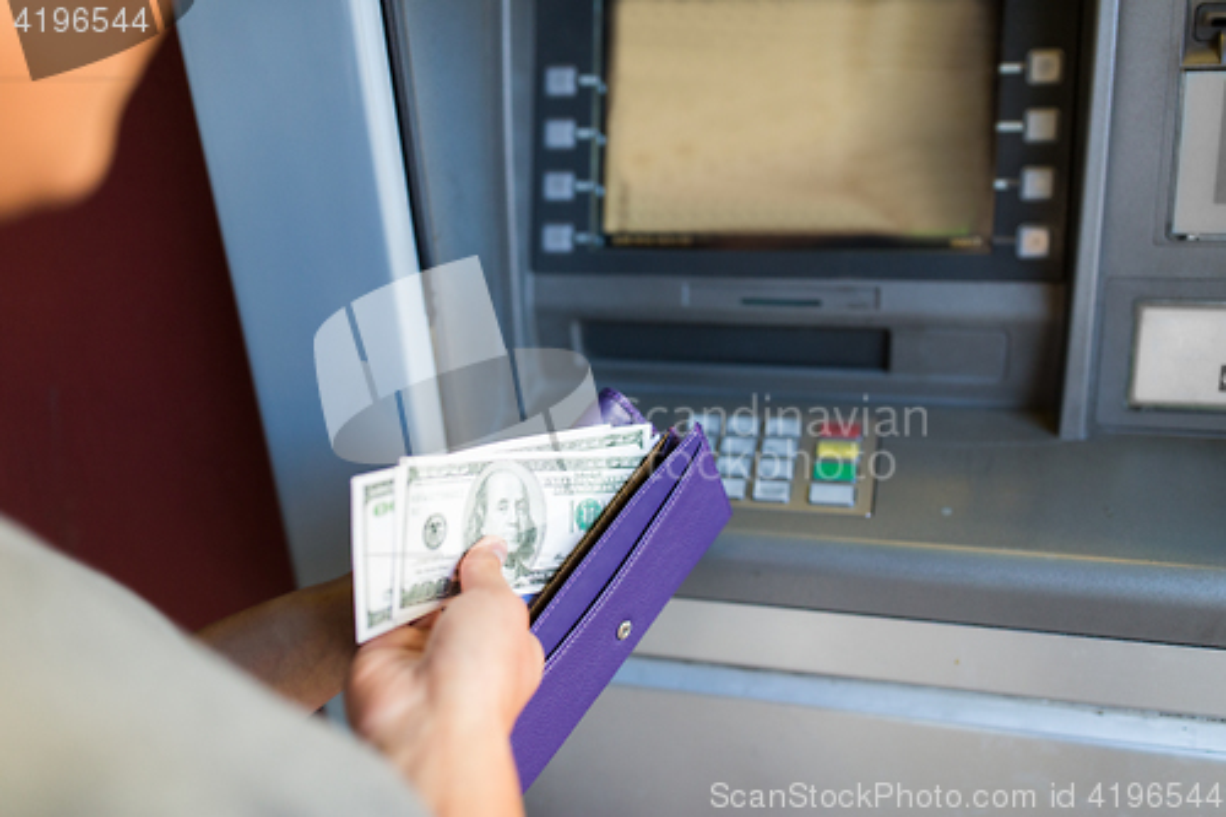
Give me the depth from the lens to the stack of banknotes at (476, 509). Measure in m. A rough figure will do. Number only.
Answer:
0.56
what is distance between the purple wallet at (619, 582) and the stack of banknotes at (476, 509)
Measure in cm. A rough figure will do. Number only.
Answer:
8
